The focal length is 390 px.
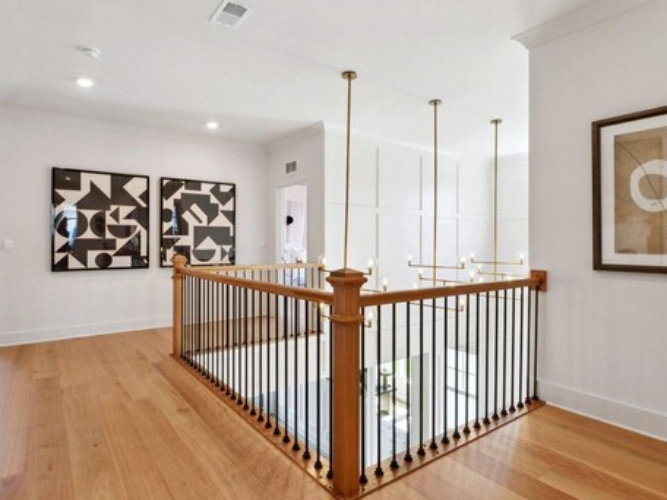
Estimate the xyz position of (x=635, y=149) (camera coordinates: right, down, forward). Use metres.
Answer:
(1.84, -0.62, 2.57)

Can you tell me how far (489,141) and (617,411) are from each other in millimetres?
4394

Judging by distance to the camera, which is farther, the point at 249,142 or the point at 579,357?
the point at 249,142

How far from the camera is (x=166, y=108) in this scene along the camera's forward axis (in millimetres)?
4272

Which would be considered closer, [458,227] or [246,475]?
[246,475]

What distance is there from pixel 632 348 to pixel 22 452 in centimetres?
367

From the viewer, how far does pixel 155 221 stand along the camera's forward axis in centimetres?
501

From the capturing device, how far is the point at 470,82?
3872mm

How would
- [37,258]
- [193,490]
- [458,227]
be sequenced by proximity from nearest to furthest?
[193,490] < [37,258] < [458,227]

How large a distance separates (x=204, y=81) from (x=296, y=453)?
3.28m

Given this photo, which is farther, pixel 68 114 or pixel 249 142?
pixel 249 142

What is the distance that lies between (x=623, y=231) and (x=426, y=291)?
1.42 meters

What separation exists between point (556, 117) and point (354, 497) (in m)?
2.79

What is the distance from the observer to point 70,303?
441 centimetres

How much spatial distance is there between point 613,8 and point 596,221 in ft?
4.41

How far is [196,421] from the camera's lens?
8.07 feet

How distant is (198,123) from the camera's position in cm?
481

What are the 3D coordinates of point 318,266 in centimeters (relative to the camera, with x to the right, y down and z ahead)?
(-22, 21, 490)

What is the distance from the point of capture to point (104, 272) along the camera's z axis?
466 centimetres

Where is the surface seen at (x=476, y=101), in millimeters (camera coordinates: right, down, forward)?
(1531, -1627, 4407)

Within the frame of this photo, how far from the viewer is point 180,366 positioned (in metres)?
3.51

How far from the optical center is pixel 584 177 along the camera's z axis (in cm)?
281

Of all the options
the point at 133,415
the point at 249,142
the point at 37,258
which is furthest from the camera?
the point at 249,142
